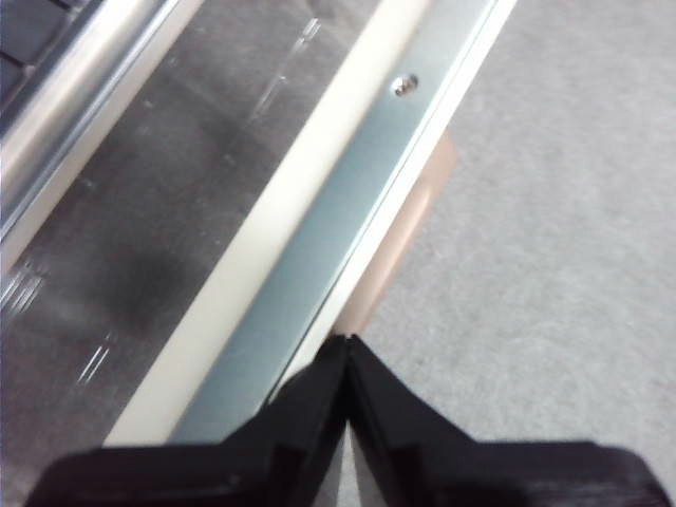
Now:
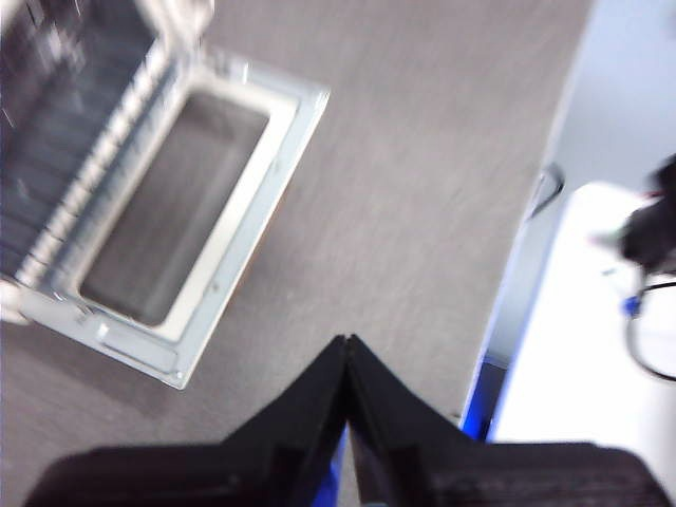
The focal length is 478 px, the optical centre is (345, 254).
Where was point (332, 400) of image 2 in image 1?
on the gripper
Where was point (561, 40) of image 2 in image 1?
out of view
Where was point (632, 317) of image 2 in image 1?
out of view
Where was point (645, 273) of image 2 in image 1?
out of view
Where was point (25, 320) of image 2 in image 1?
out of view
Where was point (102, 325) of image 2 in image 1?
out of view
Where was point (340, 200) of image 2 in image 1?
[525, 275]
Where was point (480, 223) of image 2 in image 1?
out of view
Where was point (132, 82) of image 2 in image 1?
out of view
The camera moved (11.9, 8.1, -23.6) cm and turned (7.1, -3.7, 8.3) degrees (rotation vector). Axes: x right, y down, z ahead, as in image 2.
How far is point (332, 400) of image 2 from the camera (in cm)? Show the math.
Match in image 1: it moves with the camera, so can't triangulate
Estimated depth ≈ 9.5 cm
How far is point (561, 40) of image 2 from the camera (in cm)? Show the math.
Match in image 1: out of view, so can't triangulate
Estimated depth ≈ 52.2 cm
